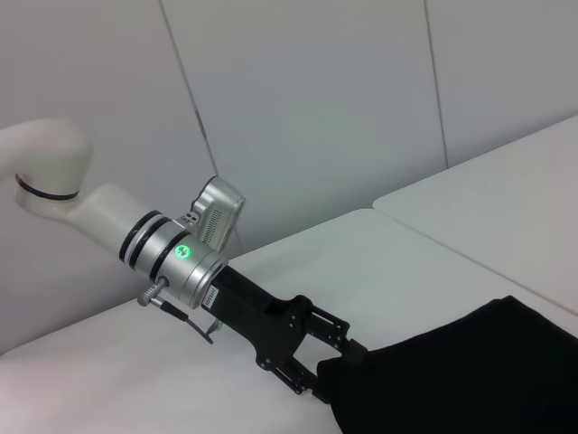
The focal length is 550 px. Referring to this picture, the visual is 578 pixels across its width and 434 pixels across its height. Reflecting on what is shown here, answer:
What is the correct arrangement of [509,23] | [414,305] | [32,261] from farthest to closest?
1. [509,23]
2. [32,261]
3. [414,305]

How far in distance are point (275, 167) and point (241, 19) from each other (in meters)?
0.231

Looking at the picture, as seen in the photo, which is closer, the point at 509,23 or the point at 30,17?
the point at 30,17

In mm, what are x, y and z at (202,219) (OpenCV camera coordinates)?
(-91, 1, 545)

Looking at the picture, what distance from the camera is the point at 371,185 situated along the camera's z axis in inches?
37.82

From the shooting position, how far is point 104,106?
77.9 cm

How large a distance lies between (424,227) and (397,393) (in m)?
0.331

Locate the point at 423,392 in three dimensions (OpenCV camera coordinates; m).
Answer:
(0.114, 0.154, 0.486)

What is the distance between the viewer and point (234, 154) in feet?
2.838

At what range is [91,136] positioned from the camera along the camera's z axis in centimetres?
78.6

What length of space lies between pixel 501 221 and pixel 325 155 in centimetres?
30.7

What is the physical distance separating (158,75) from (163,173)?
14.4 centimetres

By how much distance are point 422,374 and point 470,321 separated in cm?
9.0

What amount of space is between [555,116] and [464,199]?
0.345m

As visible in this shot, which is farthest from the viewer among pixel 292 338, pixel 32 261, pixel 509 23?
pixel 509 23

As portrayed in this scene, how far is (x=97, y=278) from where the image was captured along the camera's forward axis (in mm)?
835

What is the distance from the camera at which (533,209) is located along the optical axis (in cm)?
74.2

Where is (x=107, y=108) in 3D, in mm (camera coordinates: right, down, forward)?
(-264, -156, 782)

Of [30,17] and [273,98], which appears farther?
[273,98]

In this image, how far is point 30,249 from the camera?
30.86 inches

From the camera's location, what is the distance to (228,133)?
85.1 centimetres

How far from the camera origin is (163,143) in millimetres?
823

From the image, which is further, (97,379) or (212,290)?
(97,379)
